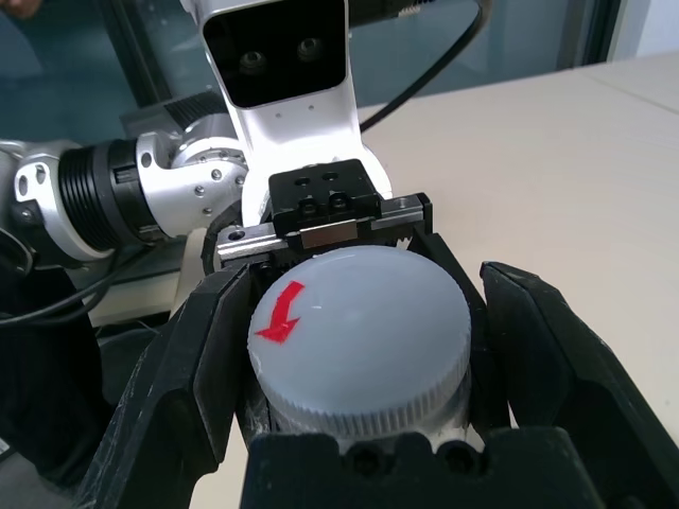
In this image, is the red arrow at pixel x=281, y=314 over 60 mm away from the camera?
yep
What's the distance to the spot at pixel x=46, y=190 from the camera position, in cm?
21.8 cm
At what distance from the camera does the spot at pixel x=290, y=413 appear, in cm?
8.6 cm
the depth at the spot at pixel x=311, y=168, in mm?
175 mm
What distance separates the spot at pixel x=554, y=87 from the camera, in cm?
70.3 cm
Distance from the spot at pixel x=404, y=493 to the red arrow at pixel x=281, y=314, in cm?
5.4 cm
